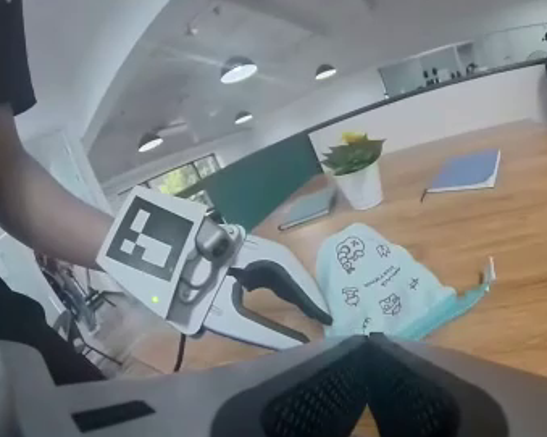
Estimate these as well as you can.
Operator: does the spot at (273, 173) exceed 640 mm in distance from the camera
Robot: Yes
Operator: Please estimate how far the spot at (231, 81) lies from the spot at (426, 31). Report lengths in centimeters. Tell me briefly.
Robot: Measured point to point, the spot at (231, 81) and the spot at (426, 31) are 427.3 cm apart.
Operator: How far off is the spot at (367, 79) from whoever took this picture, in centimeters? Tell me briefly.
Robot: The spot at (367, 79) sits 488.1 cm from the camera.
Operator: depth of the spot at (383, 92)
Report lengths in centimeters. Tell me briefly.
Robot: The distance from the camera to the spot at (383, 92) is 487.1 cm.
